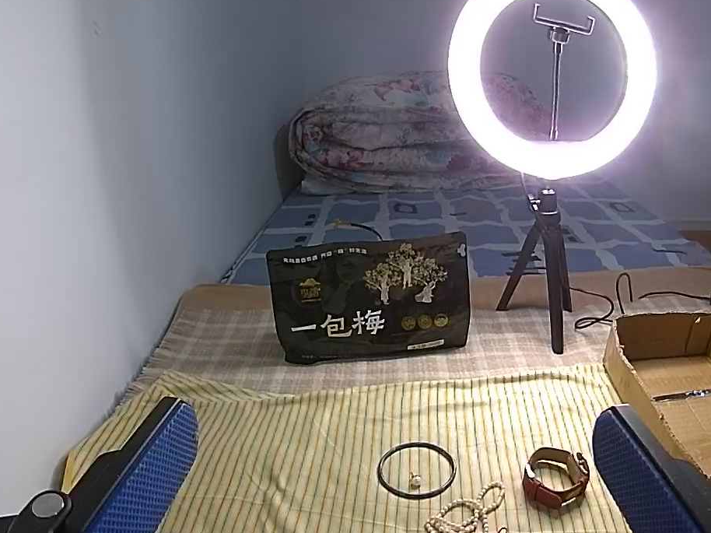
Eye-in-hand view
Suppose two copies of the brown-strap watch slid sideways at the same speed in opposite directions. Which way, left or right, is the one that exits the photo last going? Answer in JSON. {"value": "left"}
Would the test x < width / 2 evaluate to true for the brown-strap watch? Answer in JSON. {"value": "no"}
